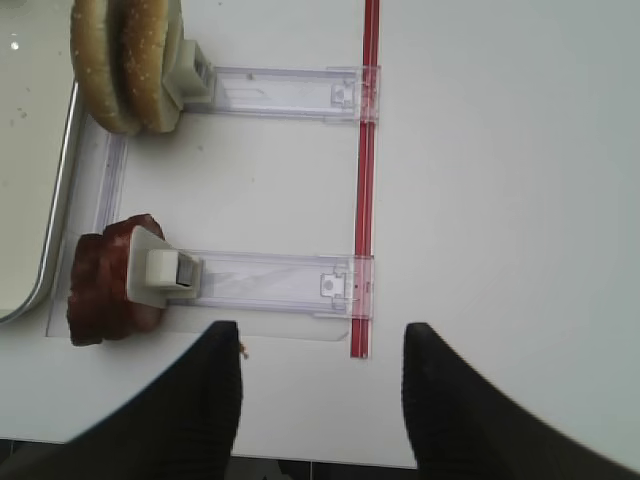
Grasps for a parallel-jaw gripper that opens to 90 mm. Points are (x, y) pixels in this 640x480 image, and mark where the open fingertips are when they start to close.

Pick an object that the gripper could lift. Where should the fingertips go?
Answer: [[123, 355], [149, 203]]

